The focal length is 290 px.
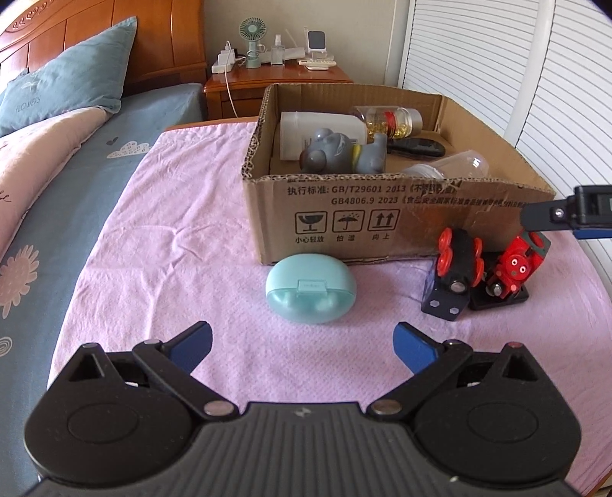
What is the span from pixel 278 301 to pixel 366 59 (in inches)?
51.01

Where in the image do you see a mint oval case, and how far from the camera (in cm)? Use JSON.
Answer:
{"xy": [310, 292], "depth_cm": 17.4}

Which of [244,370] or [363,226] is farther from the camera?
[363,226]

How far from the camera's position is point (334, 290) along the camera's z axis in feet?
0.572

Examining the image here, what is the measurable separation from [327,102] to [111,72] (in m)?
0.805

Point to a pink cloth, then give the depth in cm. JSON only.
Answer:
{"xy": [164, 237], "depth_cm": 23.0}

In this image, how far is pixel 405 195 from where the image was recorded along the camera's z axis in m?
0.166

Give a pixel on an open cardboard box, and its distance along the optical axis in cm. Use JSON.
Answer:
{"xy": [344, 221], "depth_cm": 18.0}

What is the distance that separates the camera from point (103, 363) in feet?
0.226

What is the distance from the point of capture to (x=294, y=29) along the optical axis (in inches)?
35.54

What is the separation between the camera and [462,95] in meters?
0.700

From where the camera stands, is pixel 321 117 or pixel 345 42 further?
pixel 345 42

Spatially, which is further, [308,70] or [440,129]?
[308,70]

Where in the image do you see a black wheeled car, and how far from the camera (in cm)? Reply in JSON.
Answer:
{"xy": [455, 271], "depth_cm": 15.8}

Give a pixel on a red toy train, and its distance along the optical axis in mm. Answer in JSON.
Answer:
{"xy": [512, 267], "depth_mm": 162}

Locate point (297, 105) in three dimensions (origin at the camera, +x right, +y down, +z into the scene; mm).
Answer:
(-5, -200, 339)

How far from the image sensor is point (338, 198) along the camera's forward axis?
16.6cm

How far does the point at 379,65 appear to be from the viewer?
41.71 inches

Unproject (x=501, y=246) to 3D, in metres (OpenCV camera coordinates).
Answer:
(0.178, -0.010, 0.208)

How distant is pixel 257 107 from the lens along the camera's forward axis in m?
0.813

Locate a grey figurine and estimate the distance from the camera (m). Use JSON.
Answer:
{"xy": [336, 153], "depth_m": 0.205}

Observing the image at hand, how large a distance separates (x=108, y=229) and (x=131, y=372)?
0.708 feet

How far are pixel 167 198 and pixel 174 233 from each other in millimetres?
58
